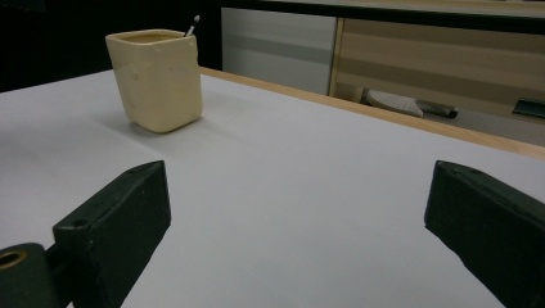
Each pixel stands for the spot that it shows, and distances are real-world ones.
What is the Euclidean distance between pixel (265, 281) and pixel (203, 44)? A rough figure will do.
about 124 cm
Relative to pixel (262, 290), how far back does pixel (41, 93) sit? A rough figure will do.
about 29 cm
From the viewpoint of this shot, is pixel (446, 223) under 5 cm away? Write 1 for yes and 0 for no.
0
Is the separation between pixel (265, 281) and the camera under 29 cm? Write 1 for yes and 0 for no.
1
